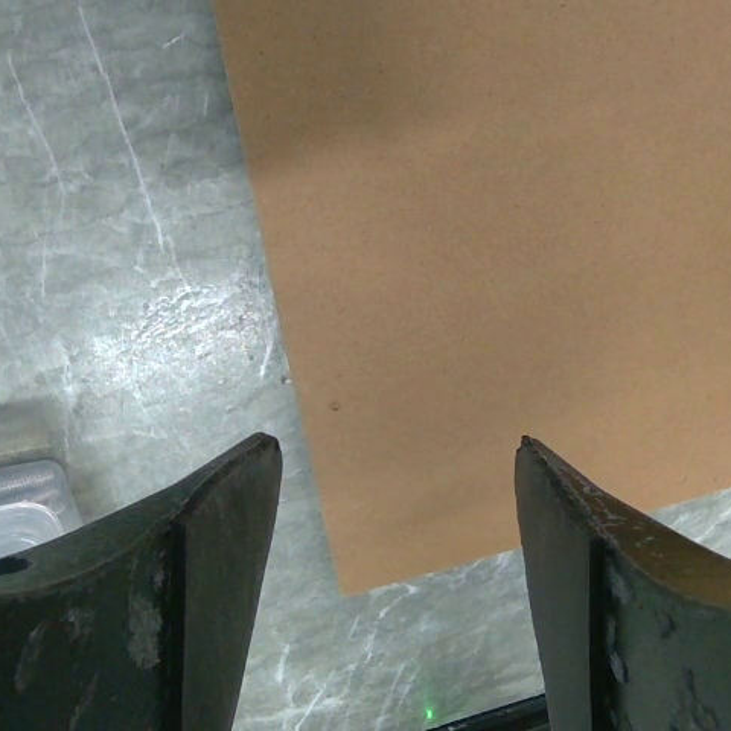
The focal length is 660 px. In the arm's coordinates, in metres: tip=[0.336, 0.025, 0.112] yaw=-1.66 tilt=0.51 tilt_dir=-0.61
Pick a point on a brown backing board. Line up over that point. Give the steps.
Brown backing board: at (609, 197)
Where the gripper would land: (332, 301)
Offset right in the picture ≈ 0.106 m
Offset up in the picture ≈ 0.033 m
Picture right, in the arm's axes = (cos(yaw), sin(yaw)) = (cos(-1.66), sin(-1.66)) = (-0.089, -0.996)
Picture up, in the arm's axes = (-sin(yaw), cos(yaw)) = (0.996, -0.089)
Move = offset right × picture right + offset up × picture up = 0.106 × (-0.089, -0.996) + 0.033 × (0.996, -0.089) = (0.023, -0.109) m
Target = tip + move = (0.336, 0.025) + (0.023, -0.109) = (0.359, -0.084) m
Distance to move = √(0.023² + (-0.109)²) = 0.111 m
Lined up to begin with (within 0.02 m)? 0.111 ≥ 0.02, so no
